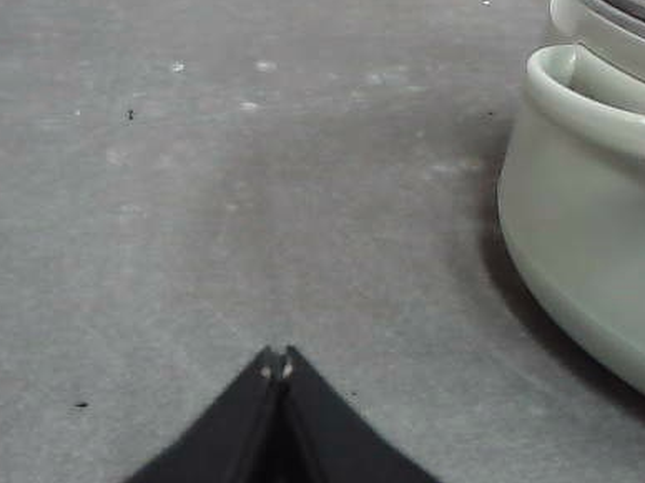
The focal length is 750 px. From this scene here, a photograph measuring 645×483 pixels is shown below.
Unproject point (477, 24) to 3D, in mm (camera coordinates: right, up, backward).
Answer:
(131, 185, -644)

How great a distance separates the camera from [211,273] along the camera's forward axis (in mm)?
339

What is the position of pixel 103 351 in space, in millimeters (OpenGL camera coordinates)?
(-86, -43, -293)

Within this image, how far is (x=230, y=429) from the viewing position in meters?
0.098

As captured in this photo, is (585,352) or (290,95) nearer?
(585,352)

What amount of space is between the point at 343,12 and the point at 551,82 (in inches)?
17.22

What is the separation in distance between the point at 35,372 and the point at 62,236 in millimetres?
90

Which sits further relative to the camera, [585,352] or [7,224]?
[7,224]

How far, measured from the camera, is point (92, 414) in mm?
267

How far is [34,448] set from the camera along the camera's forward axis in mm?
253

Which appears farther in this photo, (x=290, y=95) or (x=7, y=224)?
(x=290, y=95)

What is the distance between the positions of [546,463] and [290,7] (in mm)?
495

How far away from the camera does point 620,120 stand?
0.220 m

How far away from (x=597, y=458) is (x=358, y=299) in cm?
11.2

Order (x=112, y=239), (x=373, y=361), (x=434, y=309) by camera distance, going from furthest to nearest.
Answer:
(x=112, y=239) > (x=434, y=309) > (x=373, y=361)

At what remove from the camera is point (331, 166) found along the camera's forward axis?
1.399 feet

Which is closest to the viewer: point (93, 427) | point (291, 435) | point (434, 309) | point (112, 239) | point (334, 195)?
point (291, 435)

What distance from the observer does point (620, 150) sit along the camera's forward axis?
0.739 feet

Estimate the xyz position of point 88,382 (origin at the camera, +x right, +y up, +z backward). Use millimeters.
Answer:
(-87, -53, -279)

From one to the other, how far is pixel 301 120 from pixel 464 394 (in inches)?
9.33

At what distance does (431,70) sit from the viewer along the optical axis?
0.554 metres

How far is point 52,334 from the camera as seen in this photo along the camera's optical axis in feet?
0.978

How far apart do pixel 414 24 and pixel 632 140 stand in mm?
444
